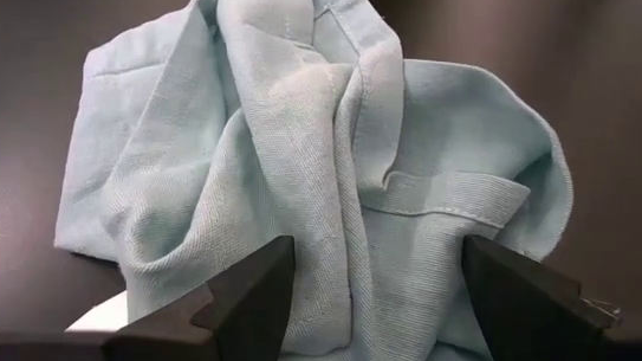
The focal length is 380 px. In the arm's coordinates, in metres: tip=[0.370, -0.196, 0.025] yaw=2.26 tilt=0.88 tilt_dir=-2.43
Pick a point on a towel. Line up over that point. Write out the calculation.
Towel: at (318, 168)
Spot straight below the gripper: (378, 267)
Offset right in the picture ≈ -0.017 m
Offset up in the picture ≈ 0.023 m
Picture right, in the arm's axes = (cos(yaw), sin(yaw)) = (cos(2.26), sin(2.26)) = (-0.636, 0.772)
Picture up, in the arm's axes = (-sin(yaw), cos(yaw)) = (-0.772, -0.636)
Move = offset right * picture right + offset up * picture up = -0.017 * (-0.636, 0.772) + 0.023 * (-0.772, -0.636) = (-0.007, -0.028) m
Target = tip + move = (0.370, -0.196) + (-0.007, -0.028) = (0.363, -0.224) m
Length of the move = sqrt((-0.007)^2 + (-0.028)^2) = 0.029 m
Lined up to begin with (within 0.02 m)? 0.029 >= 0.02, so no
